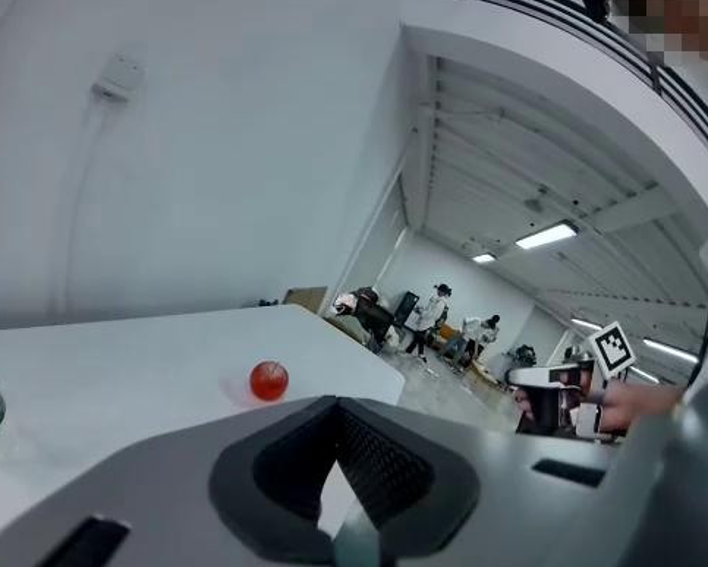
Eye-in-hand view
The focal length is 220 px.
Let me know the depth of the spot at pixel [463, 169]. roughly 96 inches
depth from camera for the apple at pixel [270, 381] roughly 15 inches
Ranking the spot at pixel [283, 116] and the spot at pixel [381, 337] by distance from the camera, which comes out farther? the spot at pixel [381, 337]
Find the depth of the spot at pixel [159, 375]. roughly 12 inches
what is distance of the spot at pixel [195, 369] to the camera roughly 15 inches
